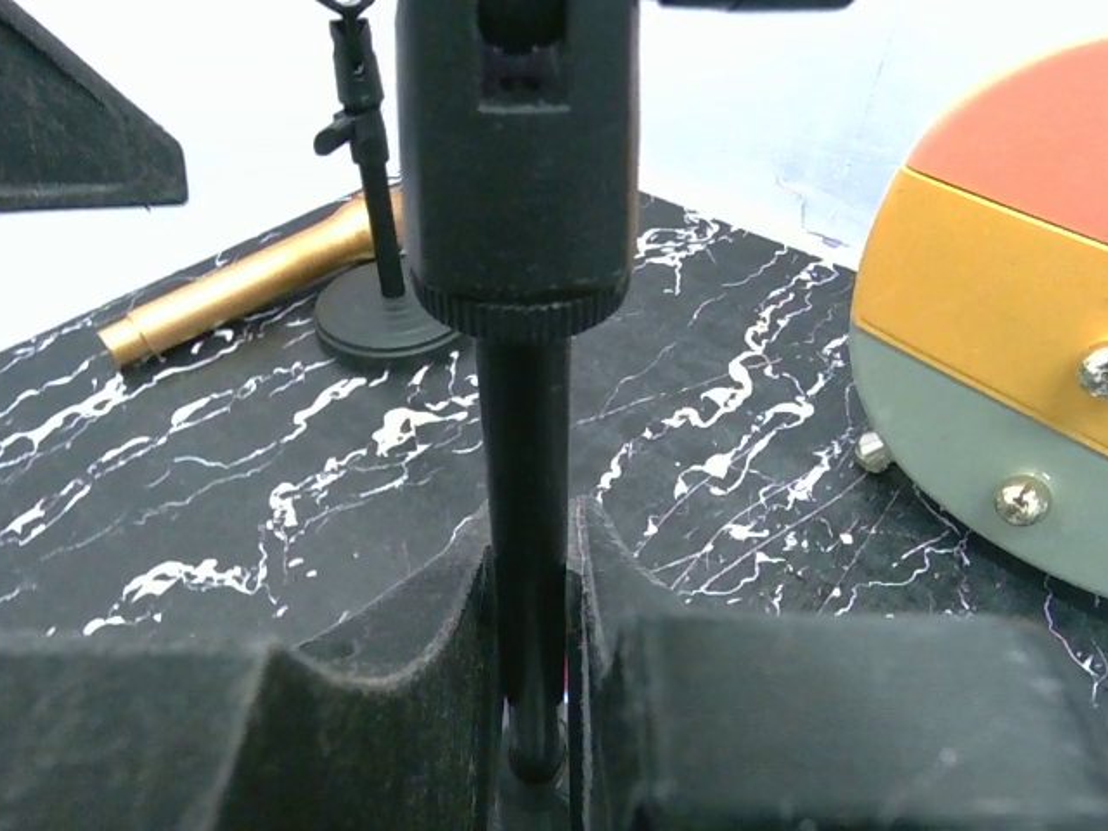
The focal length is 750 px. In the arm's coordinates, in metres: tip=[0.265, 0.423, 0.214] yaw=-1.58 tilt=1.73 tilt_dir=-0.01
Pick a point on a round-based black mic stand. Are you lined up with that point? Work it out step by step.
Round-based black mic stand: pixel (374, 324)
Going straight down, the gripper lands: below the image
Offset right in the image ≈ -0.121 m
Offset up in the image ≈ 0.313 m
Image right, in the arm's axes = (cos(yaw), sin(yaw)) = (cos(-1.58), sin(-1.58)) = (-0.009, -1.000)
Image up, in the arm's axes = (-sin(yaw), cos(yaw)) = (1.000, -0.009)
Move = offset right × image right + offset up × image up = -0.121 × (-0.009, -1.000) + 0.313 × (1.000, -0.009) = (0.314, 0.118) m
Target = tip + move = (0.265, 0.423) + (0.314, 0.118) = (0.579, 0.541) m
Distance to move = √(0.314² + 0.118²) = 0.335 m
Lined up (within 0.02 m)? 0.335 ≥ 0.02, so no
